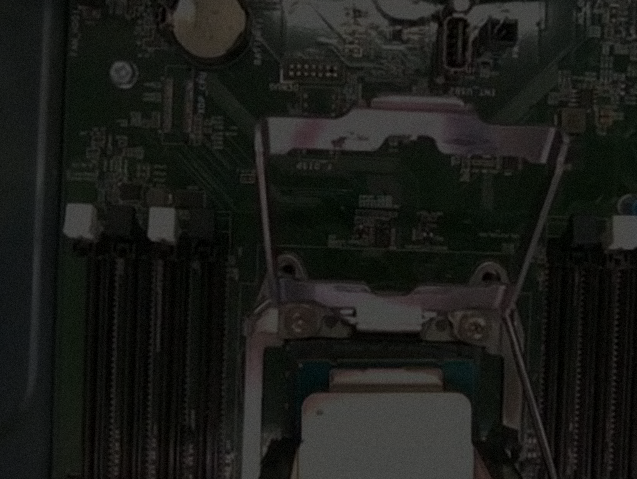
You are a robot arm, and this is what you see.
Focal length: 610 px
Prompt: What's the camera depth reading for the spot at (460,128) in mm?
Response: 164 mm

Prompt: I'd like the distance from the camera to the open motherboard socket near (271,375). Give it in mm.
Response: 169 mm

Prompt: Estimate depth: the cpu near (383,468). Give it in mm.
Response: 151 mm

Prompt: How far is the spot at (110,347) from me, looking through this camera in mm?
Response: 169 mm

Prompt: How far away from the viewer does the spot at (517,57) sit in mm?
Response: 164 mm

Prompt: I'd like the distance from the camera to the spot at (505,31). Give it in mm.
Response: 156 mm

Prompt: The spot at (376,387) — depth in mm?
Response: 155 mm

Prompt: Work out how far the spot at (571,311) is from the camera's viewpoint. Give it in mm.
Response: 164 mm

